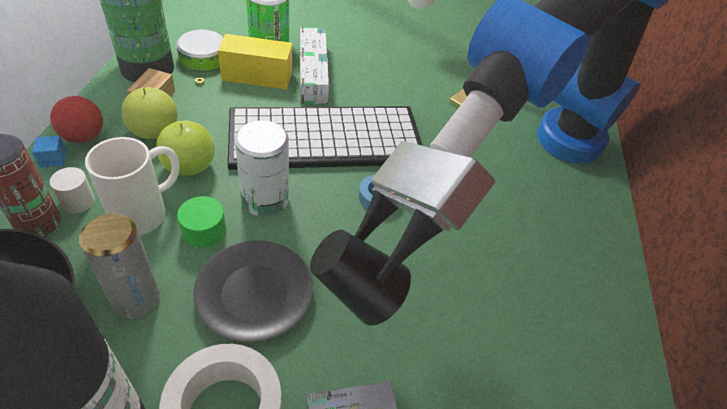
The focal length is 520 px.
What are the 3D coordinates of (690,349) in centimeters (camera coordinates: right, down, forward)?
(37.5, 16.6, 59.5)

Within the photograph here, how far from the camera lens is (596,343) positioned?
0.64 m

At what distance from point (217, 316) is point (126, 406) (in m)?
0.16

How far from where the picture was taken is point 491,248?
723mm

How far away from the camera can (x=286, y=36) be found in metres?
0.95

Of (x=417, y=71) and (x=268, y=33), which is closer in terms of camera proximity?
(x=268, y=33)

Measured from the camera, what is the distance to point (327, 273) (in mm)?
494

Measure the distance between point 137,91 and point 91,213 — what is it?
191mm

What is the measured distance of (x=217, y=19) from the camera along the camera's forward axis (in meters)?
1.02

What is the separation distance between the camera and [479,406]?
1.893 feet

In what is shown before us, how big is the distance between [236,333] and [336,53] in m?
0.60

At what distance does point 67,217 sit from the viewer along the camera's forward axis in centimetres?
68.1

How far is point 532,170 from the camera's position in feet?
2.74

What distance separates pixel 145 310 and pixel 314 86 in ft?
1.46

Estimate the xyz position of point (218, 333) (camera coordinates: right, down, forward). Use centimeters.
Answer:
(-16.3, 14.4, 58.4)

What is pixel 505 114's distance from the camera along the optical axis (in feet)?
1.80

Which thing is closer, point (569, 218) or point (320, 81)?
point (569, 218)

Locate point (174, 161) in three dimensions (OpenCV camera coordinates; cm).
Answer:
(-24.7, -5.7, 67.8)

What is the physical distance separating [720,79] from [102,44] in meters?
1.18

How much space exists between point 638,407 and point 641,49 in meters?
0.62

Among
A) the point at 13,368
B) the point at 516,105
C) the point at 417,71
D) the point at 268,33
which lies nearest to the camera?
the point at 13,368

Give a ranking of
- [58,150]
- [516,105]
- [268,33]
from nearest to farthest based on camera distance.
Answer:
[516,105], [58,150], [268,33]

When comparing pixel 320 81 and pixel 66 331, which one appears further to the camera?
pixel 320 81
